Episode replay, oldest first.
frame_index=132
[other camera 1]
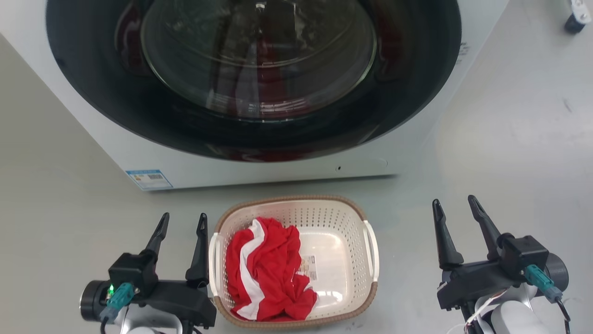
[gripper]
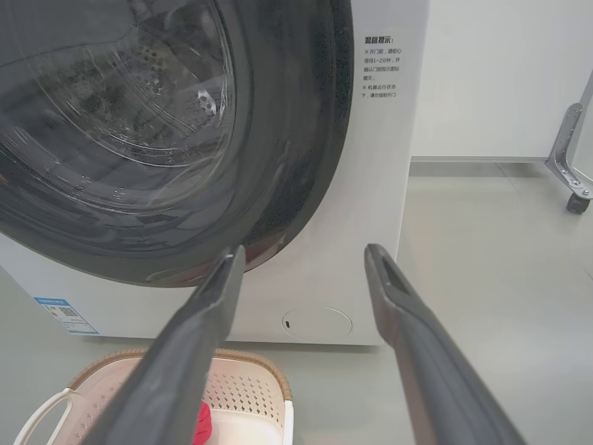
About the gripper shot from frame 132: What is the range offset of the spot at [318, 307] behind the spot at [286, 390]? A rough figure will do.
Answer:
~114 millimetres
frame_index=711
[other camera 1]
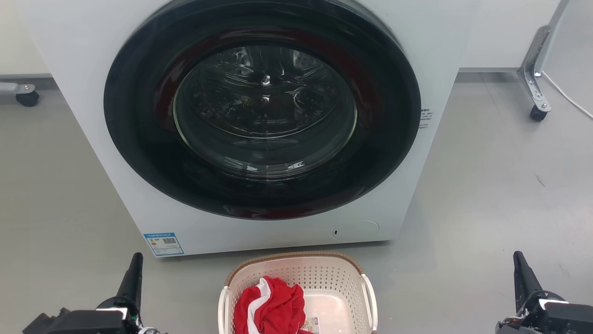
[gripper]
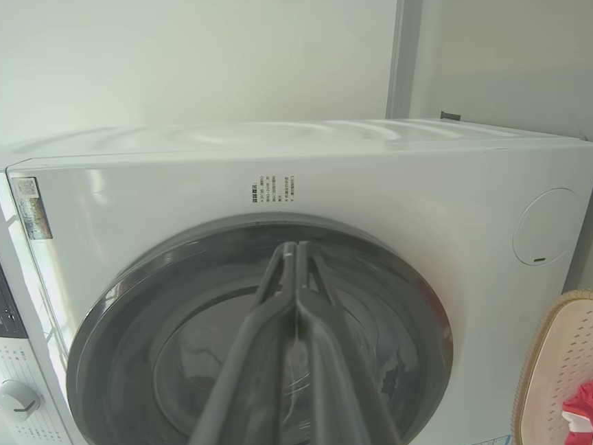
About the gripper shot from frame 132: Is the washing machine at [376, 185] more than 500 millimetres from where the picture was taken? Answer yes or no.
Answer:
no
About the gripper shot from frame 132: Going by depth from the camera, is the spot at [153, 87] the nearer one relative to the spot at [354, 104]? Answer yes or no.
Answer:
no
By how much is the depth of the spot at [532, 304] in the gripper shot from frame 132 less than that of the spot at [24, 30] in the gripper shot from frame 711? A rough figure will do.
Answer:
206 millimetres
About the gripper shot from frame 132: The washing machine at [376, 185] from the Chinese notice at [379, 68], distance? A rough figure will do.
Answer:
~111 millimetres
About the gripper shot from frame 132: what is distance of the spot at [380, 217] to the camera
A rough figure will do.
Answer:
~350 millimetres
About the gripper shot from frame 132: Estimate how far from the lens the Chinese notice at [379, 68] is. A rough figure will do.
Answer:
~263 millimetres
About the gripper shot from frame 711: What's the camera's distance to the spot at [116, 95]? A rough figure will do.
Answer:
~825 millimetres
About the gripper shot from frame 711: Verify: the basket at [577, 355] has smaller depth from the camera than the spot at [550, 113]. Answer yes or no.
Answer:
yes
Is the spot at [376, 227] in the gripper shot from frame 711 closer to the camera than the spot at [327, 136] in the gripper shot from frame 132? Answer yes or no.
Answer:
no
